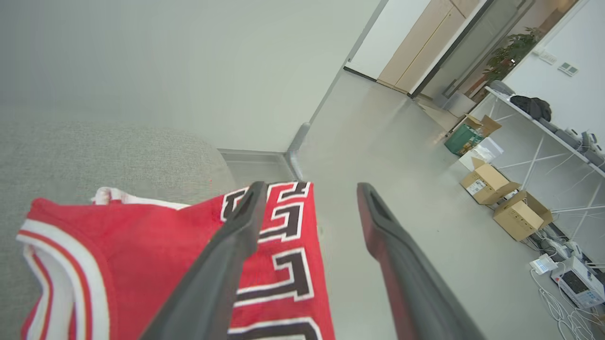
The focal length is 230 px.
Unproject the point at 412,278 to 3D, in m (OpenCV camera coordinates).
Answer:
(0.029, 0.029, 0.061)

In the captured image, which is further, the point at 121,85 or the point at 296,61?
the point at 296,61

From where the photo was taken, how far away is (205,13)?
0.507m

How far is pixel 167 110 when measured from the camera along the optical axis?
609 millimetres

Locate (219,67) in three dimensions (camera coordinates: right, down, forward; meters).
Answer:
(-0.213, -0.258, 0.598)

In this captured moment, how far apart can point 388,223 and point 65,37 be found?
0.649 meters

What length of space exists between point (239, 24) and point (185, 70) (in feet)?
0.564

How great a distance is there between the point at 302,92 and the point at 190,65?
36.1 centimetres

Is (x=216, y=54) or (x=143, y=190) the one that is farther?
(x=216, y=54)

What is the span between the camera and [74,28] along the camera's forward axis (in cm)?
42.0

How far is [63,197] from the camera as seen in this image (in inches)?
8.91

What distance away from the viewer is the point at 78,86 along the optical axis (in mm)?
485

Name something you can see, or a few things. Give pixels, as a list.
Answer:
- jersey [142, 255]

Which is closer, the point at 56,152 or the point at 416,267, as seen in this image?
the point at 416,267

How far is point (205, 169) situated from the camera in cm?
35.7

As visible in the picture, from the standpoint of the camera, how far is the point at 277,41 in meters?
0.632

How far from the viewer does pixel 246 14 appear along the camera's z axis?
0.547 metres

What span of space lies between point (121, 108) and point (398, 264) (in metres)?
0.695
